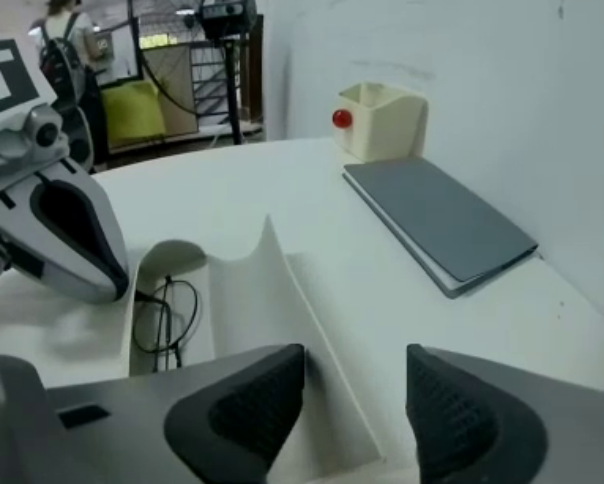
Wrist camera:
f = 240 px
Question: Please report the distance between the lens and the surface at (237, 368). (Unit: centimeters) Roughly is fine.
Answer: Around 8 cm.

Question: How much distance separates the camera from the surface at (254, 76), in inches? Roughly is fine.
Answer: 92 in from the camera.

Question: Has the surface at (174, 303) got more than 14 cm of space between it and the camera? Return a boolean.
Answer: true

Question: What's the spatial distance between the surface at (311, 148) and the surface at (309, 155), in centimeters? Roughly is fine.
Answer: roughly 3 cm

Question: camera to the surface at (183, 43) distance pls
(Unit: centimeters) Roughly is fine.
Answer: Somewhere near 196 cm.

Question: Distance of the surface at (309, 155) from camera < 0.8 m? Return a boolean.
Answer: true

